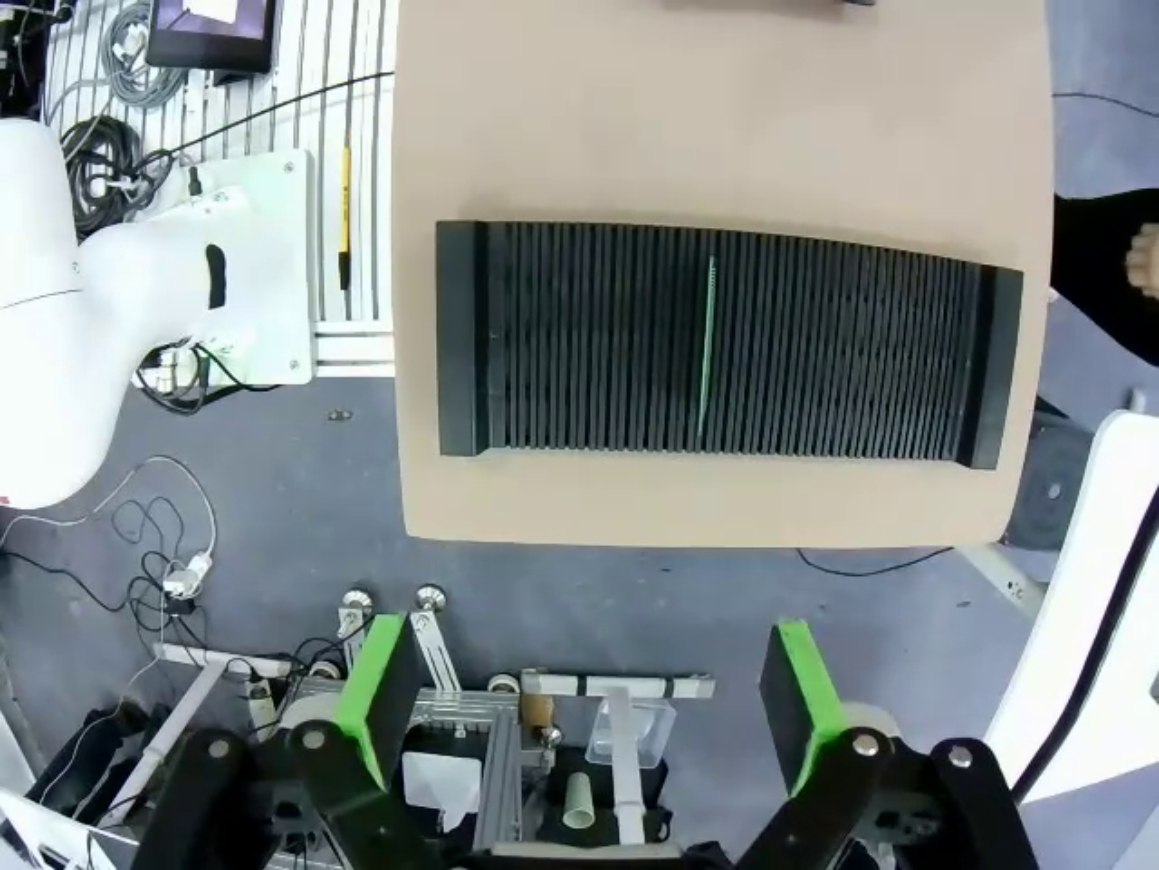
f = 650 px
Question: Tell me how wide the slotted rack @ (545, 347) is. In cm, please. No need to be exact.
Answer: The slotted rack @ (545, 347): about 18cm.

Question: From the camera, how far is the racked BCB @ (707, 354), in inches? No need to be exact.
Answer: Maybe 20in.

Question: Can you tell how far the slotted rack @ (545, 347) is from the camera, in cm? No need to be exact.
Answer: The depth is 49cm.

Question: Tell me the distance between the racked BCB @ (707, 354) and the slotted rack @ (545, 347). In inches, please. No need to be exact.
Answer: Roughly 5in in a straight line.

